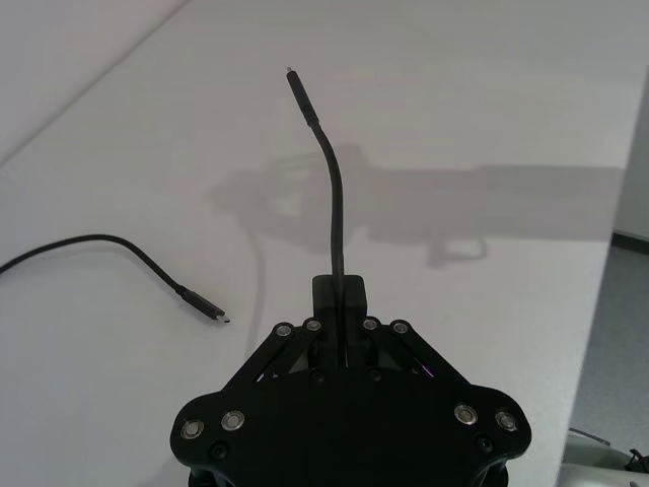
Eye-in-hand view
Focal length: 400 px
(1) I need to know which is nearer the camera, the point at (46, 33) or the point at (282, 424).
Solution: point at (282, 424)
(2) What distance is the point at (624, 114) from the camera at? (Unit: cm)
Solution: 37.0
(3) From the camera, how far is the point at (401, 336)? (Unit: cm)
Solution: 14.4
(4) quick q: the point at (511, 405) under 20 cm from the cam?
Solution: yes
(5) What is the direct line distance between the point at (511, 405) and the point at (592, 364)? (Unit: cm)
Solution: 114.8
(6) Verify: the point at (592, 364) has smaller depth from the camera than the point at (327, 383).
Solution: no
